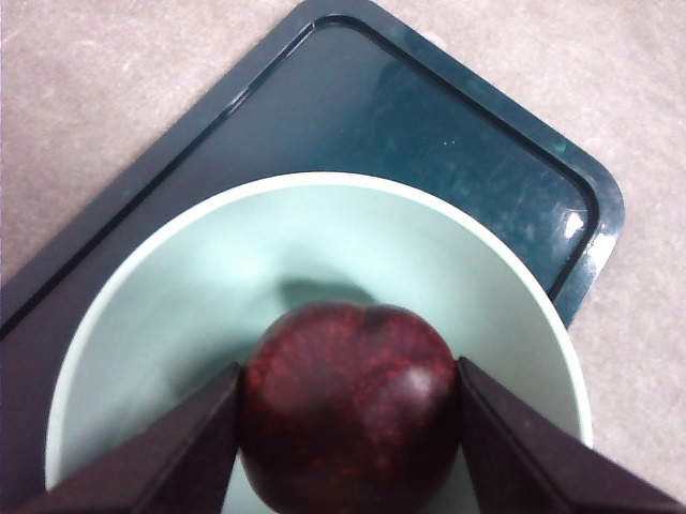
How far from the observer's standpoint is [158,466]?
0.078 meters

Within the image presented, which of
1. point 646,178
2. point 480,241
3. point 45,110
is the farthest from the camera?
point 646,178

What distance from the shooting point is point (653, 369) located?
0.192 m

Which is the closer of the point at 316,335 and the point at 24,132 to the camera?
the point at 316,335

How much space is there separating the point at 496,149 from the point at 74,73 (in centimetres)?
17.4

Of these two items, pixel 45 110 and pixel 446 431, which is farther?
pixel 45 110

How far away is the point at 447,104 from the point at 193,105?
10.5 cm

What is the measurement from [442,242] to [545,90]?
0.427 ft

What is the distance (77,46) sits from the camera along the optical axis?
197mm

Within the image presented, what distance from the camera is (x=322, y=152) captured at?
195 millimetres

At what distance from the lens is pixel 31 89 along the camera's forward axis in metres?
0.188

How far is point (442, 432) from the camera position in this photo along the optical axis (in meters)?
0.107

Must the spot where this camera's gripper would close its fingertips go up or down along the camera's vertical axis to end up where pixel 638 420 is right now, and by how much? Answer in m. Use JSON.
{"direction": "down", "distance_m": 0.032}

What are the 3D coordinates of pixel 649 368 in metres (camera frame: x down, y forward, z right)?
(0.044, 0.192, 0.117)

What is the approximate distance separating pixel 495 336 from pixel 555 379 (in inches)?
0.79

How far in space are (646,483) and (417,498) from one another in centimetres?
4.9

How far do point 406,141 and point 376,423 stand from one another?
0.131 metres

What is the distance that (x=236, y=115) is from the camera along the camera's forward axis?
195 mm

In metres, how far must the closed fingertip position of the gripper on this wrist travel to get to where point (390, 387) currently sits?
0.019

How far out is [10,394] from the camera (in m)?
0.154

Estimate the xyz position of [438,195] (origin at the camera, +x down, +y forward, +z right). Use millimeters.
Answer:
(-25, 197, 36)

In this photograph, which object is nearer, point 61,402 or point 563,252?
point 61,402

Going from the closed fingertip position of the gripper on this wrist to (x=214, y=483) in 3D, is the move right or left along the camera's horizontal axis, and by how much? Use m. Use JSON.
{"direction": "left", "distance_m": 0.029}

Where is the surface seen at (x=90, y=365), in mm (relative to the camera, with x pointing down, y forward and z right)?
(24, 110, -59)

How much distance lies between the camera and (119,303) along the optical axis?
0.372 feet

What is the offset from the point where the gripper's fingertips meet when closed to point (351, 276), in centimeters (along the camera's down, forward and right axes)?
(-2.3, 3.9, -0.1)

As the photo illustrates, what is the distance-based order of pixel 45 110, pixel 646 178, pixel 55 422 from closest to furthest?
pixel 55 422 < pixel 45 110 < pixel 646 178
